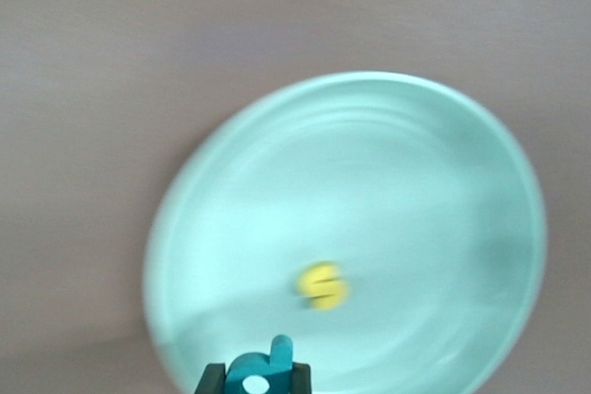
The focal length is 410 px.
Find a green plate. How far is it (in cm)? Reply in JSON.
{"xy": [358, 218], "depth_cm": 21.5}
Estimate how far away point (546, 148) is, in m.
0.227
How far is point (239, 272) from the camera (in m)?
0.211
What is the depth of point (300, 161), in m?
0.200
